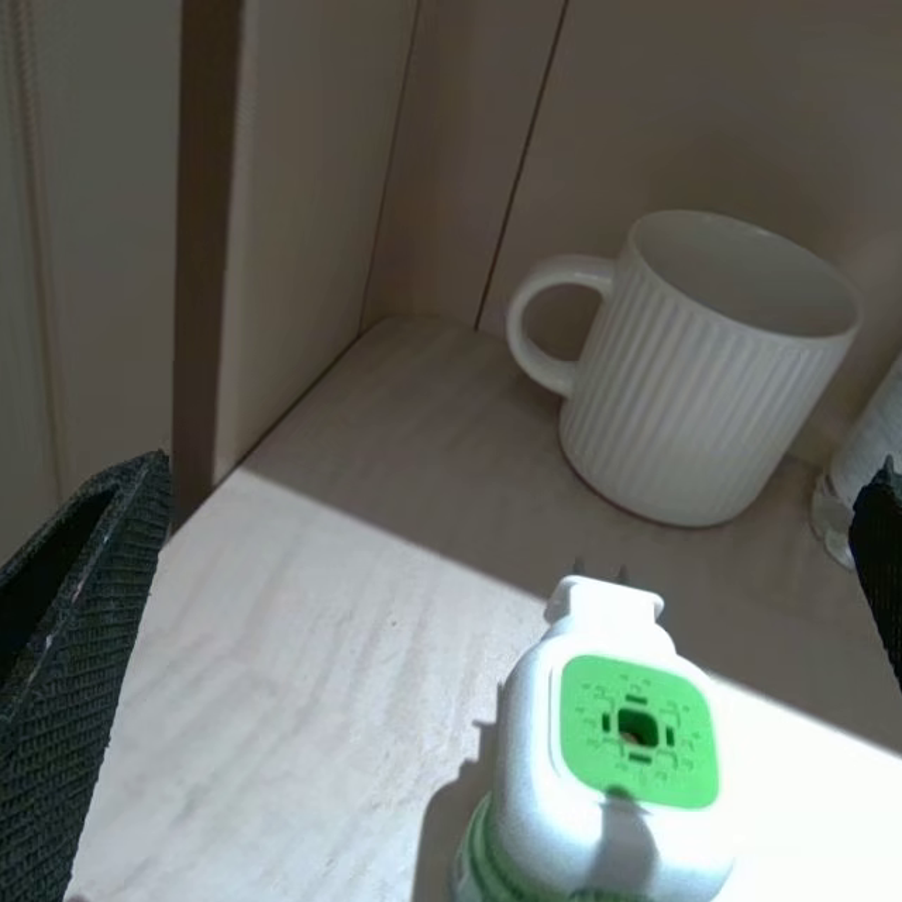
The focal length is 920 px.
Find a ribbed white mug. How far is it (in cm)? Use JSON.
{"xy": [725, 326], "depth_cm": 30.2}
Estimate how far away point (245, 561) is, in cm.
30.2
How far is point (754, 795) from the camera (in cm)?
28.1
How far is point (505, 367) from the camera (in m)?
0.420
